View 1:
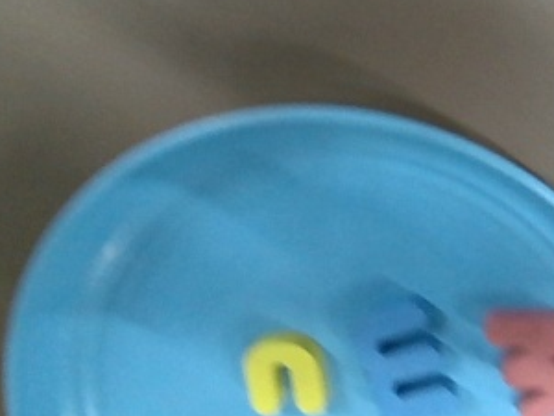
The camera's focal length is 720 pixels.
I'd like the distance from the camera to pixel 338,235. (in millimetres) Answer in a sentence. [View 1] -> It's roughly 201 mm from the lens.
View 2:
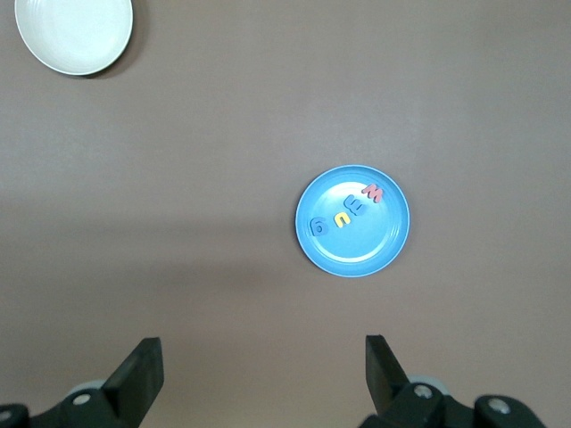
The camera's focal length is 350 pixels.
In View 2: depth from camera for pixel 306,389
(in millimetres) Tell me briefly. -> Roughly 654 mm.
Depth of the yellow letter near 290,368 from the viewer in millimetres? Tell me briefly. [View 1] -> 213 mm, roughly.
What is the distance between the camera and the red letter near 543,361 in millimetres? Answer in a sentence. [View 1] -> Its depth is about 186 mm.
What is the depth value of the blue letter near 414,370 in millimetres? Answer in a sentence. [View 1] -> It's 201 mm away.
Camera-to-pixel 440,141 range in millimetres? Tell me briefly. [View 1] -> 170 mm.
